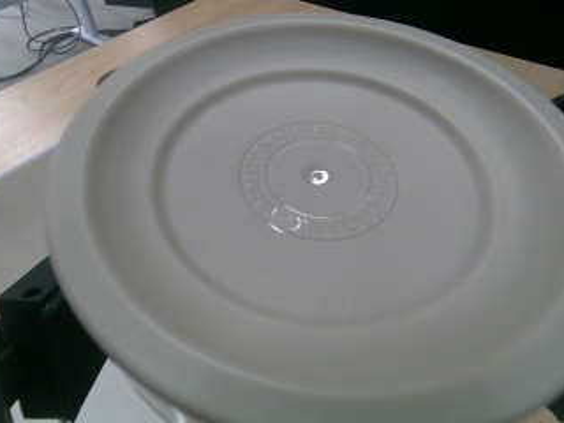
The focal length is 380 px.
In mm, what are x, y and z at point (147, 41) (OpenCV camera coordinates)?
(-144, -182, 400)

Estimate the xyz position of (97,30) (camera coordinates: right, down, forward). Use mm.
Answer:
(-811, -795, 1635)

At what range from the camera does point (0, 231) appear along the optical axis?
0.478 feet

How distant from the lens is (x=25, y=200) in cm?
14.9

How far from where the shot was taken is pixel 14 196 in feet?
0.476

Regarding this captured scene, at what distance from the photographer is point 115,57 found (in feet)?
1.241

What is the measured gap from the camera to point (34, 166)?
0.147 m

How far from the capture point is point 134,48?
15.38 inches

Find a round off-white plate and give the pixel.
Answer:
(332, 203)

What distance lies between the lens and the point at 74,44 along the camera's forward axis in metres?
1.617

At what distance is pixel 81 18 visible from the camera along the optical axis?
5.118ft
